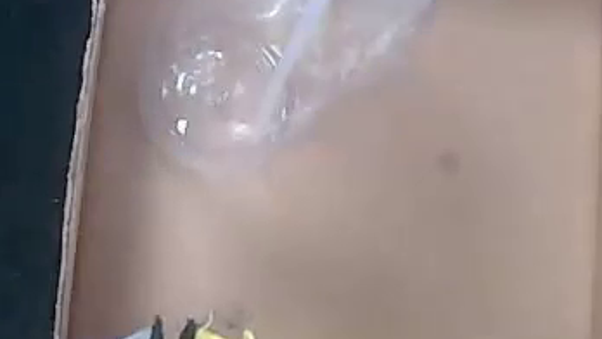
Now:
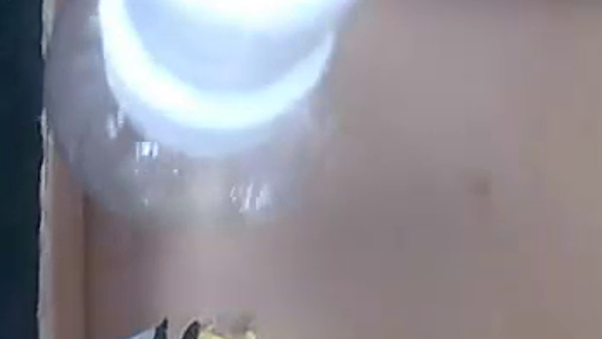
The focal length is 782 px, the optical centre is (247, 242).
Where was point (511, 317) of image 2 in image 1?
[465, 285]
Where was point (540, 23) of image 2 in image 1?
[508, 29]
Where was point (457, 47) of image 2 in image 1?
[436, 37]
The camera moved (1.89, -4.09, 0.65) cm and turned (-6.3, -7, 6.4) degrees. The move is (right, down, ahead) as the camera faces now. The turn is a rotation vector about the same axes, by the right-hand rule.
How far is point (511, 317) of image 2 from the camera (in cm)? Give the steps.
Same point in image 1: (465, 285)
Lens distortion: small
Corrected for the turn = (465, 285) rotated by (6.3, 7, -6.4) degrees = (571, 168)
Disparity in y = 168 - 317 = -149 px
Pixels from centre = 168 - 242 = -74 px
Depth = (focal length × move down - pixels from centre × move ahead) / disparity = (782 × (-4.09) - (-74) × 0.65) / (-149) = (-3198.38 - (-48.1)) / (-149) = -3150.28 / (-149) = 21.1 cm
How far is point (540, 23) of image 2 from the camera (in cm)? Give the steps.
Same point in image 1: (508, 29)
Lens distortion: small
Corrected for the turn = (508, 29) rotated by (6.3, 7, -6.4) degrees = (599, -116)
Disparity in y = -116 - 23 = -139 px
Pixels from centre = -116 - 242 = -358 px
Depth = (focal length × move down - pixels from centre × move ahead) / disparity = (782 × (-4.09) - (-358) × 0.65) / (-139) = (-3198.38 - (-232.7)) / (-139) = -2965.68 / (-139) = 21.3 cm
